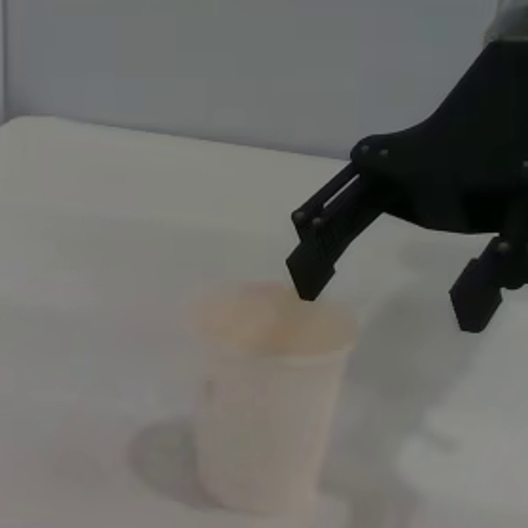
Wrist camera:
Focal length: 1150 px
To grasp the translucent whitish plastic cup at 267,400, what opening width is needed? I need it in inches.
Around 2.2in

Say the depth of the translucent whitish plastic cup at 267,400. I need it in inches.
Around 18.2in

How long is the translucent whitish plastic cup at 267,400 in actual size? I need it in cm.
Around 9.8cm

